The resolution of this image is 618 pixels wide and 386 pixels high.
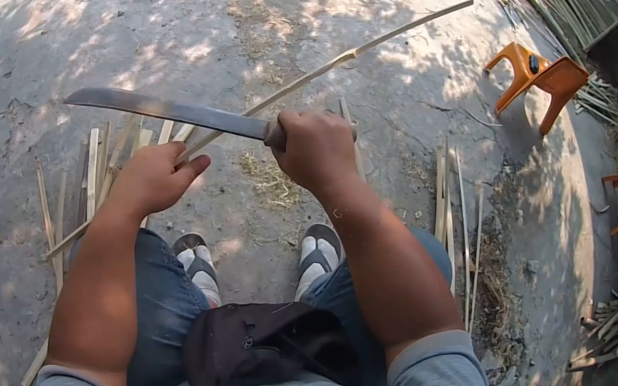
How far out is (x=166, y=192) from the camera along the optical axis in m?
0.33

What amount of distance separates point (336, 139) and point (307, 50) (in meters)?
0.77

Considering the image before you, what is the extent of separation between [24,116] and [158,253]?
0.85 metres

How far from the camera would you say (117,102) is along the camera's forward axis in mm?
331

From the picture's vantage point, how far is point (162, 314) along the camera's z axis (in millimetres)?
344

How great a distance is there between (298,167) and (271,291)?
481 millimetres

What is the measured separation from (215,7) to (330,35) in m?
0.45

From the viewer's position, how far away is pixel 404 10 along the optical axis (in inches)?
46.95

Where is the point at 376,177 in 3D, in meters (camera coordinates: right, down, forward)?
(0.202, -0.043, 0.913)

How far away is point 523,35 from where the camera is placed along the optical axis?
1.43 m

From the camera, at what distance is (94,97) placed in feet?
1.03

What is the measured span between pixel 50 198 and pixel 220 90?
0.60 metres

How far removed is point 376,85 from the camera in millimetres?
999

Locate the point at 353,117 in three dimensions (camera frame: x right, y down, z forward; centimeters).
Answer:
(14.2, -23.1, 94.2)

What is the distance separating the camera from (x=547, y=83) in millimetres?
911

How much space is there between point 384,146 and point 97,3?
1.26m

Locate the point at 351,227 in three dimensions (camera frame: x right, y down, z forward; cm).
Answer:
(4.9, 3.9, 34.9)

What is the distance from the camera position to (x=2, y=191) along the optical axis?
0.57 m
